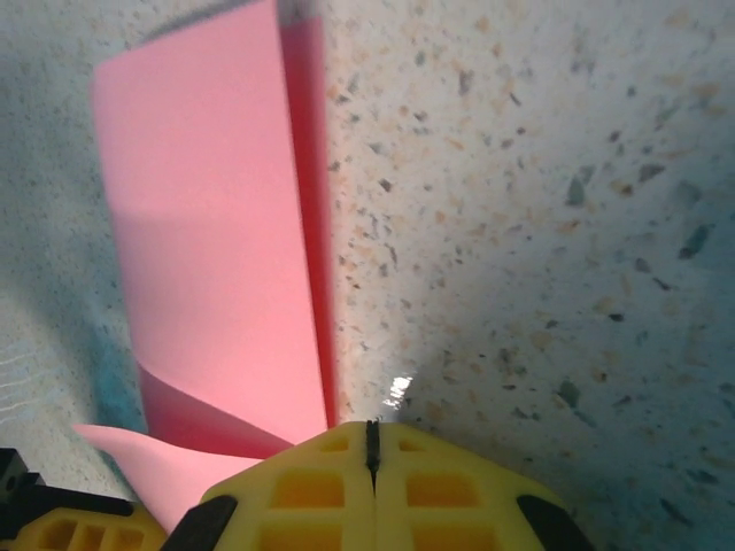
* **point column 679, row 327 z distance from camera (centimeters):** 6.0
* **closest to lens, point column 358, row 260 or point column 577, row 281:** point column 577, row 281
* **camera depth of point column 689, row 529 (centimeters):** 6.4
